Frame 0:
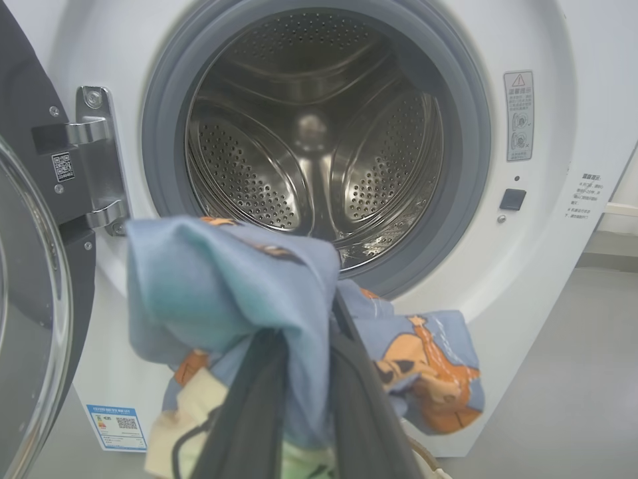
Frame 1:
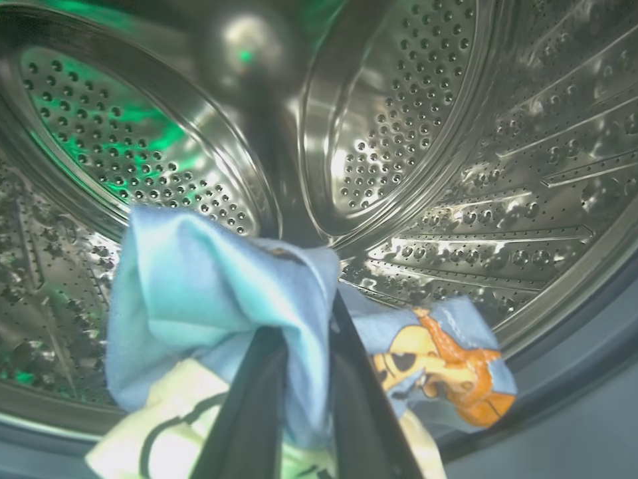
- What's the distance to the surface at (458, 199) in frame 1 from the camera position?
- 368 mm
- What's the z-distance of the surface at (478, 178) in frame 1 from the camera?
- 351 mm
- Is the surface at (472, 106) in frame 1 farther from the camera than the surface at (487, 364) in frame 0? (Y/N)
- N
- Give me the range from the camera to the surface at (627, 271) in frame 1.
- 126 mm
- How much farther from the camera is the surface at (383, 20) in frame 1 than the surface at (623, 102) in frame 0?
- 68 mm
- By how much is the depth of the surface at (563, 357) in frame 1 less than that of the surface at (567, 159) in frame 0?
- 156 mm
